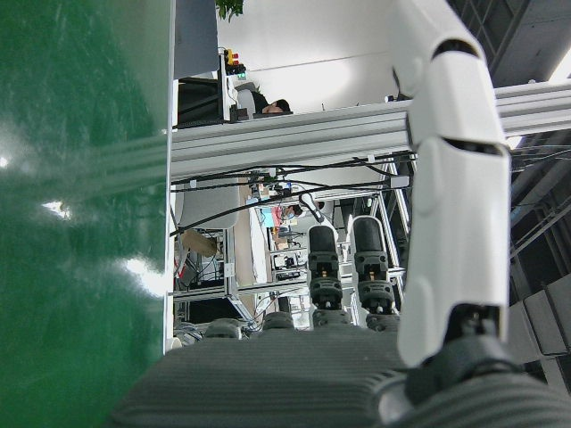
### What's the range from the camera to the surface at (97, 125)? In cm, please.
22.9 cm.

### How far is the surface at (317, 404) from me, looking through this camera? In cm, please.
8.2 cm.

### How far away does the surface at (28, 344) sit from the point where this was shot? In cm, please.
15.1 cm.

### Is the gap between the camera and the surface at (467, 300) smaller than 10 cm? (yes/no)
Yes.

